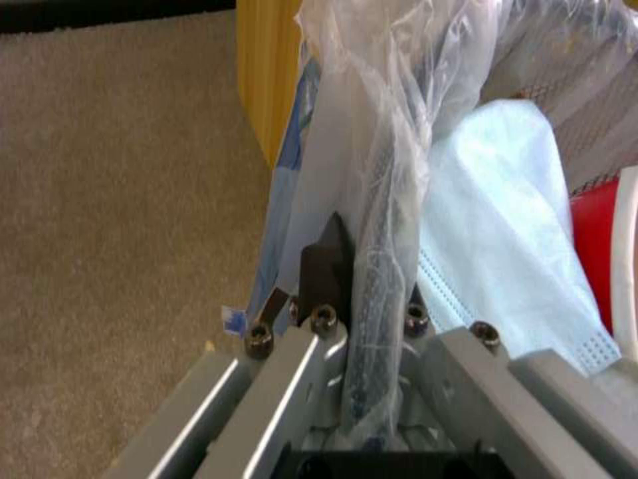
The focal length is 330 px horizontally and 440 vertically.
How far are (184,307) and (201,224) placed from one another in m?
0.12

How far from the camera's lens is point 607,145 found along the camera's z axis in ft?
0.54

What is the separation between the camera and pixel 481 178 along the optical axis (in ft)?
0.40

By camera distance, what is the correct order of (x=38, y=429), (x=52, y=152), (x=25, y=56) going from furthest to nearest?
(x=25, y=56) > (x=52, y=152) > (x=38, y=429)

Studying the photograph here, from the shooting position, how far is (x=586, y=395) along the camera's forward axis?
0.07 meters

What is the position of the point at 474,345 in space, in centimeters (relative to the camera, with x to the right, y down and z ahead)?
(3.9, 2.0, 8.3)

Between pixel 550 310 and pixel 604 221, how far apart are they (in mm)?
43

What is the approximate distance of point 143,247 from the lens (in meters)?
0.52

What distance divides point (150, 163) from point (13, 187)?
20.9cm

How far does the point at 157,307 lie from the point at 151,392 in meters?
0.10

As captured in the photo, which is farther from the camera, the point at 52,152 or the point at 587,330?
the point at 52,152

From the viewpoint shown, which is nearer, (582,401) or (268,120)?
(582,401)

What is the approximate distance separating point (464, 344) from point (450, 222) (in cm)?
4.8

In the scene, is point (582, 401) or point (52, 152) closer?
point (582, 401)

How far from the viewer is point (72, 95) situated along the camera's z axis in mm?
634

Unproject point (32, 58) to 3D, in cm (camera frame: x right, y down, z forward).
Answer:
(-59.1, -28.1, 65.9)

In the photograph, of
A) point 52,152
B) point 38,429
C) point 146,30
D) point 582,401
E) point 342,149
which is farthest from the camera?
point 146,30

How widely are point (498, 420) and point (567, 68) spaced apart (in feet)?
0.47

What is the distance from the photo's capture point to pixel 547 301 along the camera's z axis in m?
0.12

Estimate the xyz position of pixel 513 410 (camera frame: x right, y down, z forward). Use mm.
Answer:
(39, 26, 66)

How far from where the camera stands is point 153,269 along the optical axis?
1.673 feet

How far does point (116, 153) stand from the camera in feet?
1.95

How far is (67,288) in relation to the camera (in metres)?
0.47
